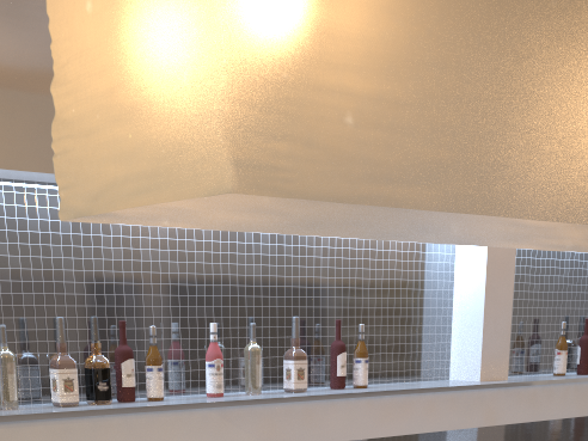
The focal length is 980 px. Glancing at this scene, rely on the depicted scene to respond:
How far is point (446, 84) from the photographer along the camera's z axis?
59.7 inches

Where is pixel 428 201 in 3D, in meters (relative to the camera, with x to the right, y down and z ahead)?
(0.19, -0.02, 1.49)

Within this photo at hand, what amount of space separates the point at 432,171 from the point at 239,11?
1.16 ft

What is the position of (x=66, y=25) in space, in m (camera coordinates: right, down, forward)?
(-0.32, -0.25, 1.58)

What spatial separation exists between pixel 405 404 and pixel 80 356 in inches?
36.0

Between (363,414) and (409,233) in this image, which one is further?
(363,414)

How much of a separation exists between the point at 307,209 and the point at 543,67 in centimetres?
47

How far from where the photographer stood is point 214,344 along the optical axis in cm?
251

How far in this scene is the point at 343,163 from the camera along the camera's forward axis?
139 cm

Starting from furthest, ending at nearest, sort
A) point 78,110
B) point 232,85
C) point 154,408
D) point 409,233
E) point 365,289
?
point 365,289, point 154,408, point 409,233, point 78,110, point 232,85

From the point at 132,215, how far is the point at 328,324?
4.16ft

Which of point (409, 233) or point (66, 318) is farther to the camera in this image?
point (66, 318)

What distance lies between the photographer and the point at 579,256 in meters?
3.61

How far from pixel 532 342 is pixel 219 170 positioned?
2375mm

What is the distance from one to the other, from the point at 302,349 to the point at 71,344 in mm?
704

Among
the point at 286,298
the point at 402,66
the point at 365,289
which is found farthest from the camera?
the point at 365,289

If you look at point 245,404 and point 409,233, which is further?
point 245,404

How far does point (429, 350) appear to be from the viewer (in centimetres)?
313

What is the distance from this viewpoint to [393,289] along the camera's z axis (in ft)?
9.99

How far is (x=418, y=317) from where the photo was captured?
311 cm

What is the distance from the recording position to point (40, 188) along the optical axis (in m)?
2.37

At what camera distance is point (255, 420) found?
244cm

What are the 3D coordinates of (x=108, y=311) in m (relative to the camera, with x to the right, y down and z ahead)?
(-0.44, 0.20, 2.44)
